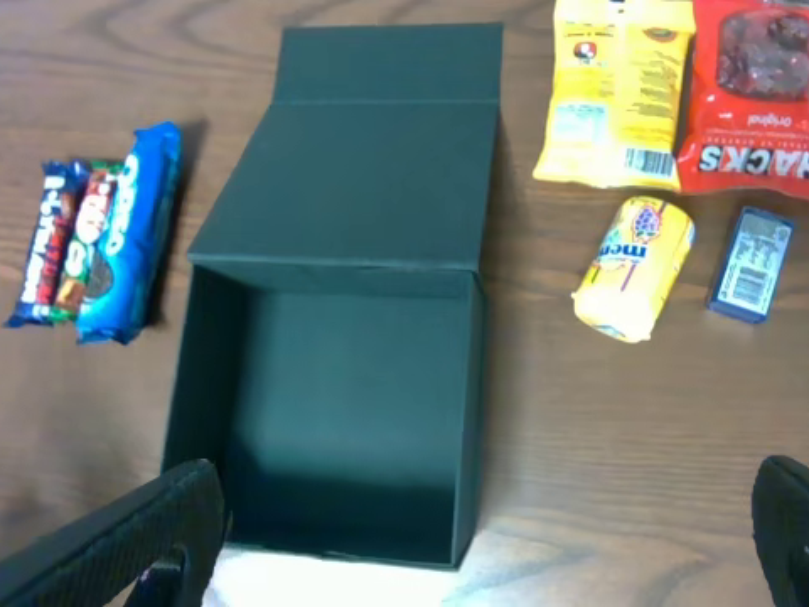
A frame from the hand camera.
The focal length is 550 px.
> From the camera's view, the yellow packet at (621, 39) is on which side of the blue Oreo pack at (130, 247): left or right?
right
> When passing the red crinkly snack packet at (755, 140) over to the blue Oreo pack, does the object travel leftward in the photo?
yes
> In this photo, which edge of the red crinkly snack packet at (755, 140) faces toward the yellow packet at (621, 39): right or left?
left
